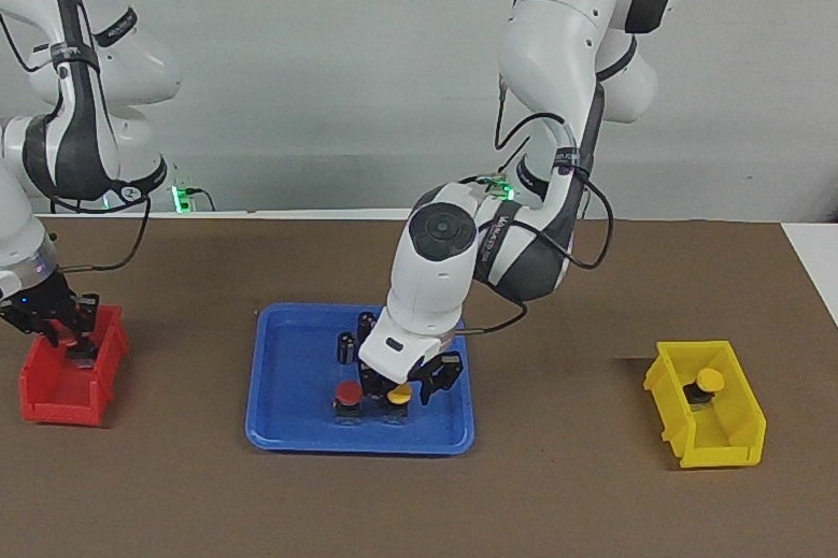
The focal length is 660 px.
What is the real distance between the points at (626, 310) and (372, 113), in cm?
96.7
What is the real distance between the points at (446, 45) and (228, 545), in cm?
132.5
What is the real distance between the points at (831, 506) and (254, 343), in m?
0.870
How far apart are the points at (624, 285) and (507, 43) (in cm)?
56.1
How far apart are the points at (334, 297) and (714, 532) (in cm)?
66.5
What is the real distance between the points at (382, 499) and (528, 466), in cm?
22.1
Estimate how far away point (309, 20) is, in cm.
157.9
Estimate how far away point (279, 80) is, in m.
1.695
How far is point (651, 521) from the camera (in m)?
0.906
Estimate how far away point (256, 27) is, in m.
1.585
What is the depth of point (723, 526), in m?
0.909
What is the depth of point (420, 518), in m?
0.911
